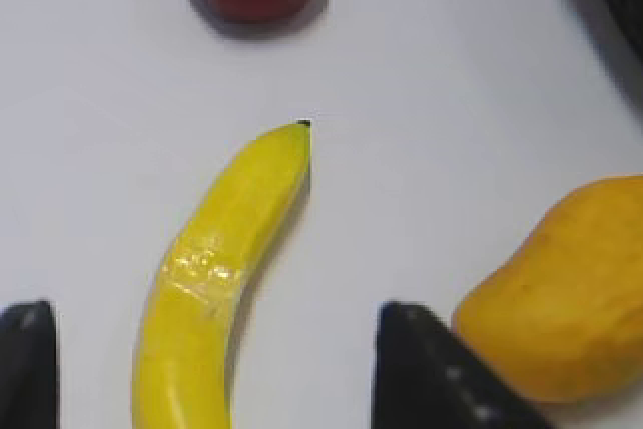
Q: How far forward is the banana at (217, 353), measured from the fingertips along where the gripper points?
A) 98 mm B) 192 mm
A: B
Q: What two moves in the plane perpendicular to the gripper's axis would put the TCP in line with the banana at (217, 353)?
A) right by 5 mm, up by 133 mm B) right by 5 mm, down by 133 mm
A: B
